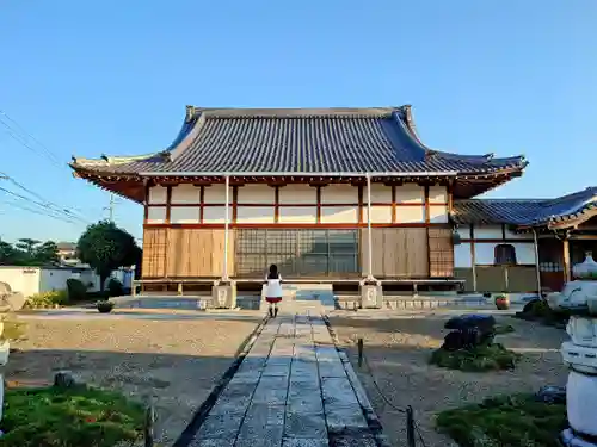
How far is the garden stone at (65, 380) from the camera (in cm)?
487.1
